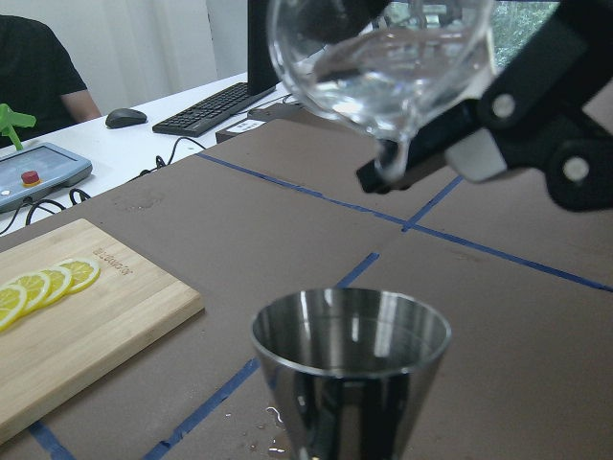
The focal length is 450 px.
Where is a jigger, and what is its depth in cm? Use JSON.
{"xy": [374, 387], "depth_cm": 18.1}
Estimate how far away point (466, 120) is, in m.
0.104
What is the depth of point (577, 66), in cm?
8.6
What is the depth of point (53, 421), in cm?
32.5
